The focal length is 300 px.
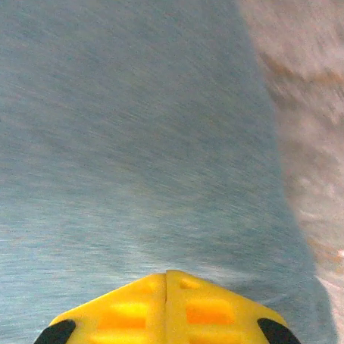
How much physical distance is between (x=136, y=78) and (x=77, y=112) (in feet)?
0.12

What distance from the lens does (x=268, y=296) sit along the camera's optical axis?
0.14 m

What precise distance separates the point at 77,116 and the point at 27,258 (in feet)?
0.27

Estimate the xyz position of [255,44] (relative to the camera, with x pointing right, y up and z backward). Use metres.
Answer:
(0.035, 0.053, -0.124)

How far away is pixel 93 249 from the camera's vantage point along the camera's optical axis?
0.505ft

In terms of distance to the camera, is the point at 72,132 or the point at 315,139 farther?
the point at 72,132

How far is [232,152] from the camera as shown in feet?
0.45

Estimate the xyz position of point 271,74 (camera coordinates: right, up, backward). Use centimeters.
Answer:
(4.1, 4.1, -12.6)

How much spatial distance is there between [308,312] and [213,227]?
6.3 centimetres

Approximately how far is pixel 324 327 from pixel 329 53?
126mm

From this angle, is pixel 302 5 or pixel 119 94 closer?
pixel 302 5

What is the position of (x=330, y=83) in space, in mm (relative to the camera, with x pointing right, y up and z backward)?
(64, 36, -121)

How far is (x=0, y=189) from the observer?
0.16 m

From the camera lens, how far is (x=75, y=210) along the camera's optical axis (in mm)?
154

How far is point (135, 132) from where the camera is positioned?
0.475ft

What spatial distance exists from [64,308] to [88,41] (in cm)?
13.9

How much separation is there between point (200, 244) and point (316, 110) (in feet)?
0.26

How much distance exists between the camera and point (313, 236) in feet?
0.45

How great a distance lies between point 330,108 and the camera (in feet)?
0.40

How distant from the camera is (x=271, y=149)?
133 mm

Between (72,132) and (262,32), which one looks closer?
(262,32)
